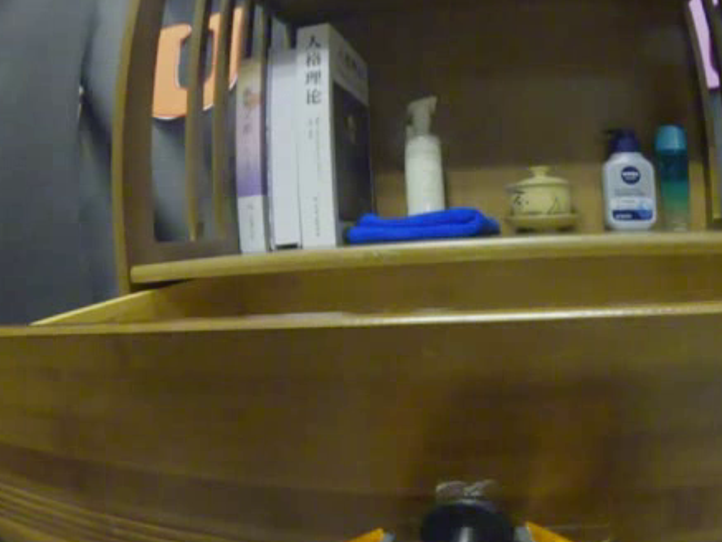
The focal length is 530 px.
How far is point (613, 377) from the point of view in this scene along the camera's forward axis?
11.5 centimetres

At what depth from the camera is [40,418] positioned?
0.542 feet

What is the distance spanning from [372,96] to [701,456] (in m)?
0.66

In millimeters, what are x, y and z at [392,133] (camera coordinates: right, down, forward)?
(35, -207, 676)

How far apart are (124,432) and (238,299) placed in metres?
0.23

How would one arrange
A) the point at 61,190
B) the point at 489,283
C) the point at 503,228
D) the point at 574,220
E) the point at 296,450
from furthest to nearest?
1. the point at 61,190
2. the point at 503,228
3. the point at 574,220
4. the point at 489,283
5. the point at 296,450

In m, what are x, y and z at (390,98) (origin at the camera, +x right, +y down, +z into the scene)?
(0.030, -0.263, 0.673)

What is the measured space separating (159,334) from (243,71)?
48.8 centimetres

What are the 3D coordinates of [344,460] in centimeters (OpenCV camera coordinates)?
(-0.6, 5.7, 13.5)

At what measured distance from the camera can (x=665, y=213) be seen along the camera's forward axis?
0.55m

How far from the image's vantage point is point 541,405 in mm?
120

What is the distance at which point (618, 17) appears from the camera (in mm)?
571

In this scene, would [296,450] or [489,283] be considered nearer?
[296,450]

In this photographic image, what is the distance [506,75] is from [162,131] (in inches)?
34.05

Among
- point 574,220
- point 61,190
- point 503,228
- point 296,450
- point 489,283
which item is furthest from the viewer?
point 61,190

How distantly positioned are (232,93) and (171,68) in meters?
0.79

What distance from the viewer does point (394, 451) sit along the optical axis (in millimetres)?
131

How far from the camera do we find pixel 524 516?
0.12 metres

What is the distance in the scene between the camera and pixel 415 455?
12.9 centimetres

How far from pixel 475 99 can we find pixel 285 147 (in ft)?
0.87

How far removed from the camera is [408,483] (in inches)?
5.15

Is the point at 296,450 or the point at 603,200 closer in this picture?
the point at 296,450

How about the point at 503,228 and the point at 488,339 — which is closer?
the point at 488,339
